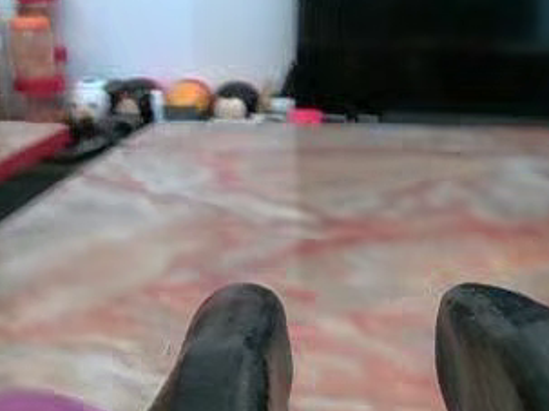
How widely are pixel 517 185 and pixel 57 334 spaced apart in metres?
0.45

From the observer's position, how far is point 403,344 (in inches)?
15.30

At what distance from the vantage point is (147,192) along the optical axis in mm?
667

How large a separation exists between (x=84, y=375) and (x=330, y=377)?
0.12m

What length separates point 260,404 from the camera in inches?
2.68

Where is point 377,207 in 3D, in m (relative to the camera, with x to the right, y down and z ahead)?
(0.086, 0.003, 0.617)

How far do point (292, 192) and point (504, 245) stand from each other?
205mm

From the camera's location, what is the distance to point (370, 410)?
1.082ft

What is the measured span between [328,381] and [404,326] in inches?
2.92

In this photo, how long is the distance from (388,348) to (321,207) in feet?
0.81

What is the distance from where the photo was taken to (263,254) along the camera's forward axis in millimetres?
520

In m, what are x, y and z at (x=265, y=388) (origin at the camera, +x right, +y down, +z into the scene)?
(-0.001, 0.018, 0.072)

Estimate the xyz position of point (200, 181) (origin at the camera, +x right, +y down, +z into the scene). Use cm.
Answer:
(-7.0, -2.1, 70.7)

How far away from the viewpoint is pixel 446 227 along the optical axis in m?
0.57

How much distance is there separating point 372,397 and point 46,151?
25.97 inches

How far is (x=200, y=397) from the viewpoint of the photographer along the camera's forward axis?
6.9cm

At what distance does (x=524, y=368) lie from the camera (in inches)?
2.84

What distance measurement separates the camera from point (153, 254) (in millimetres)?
523
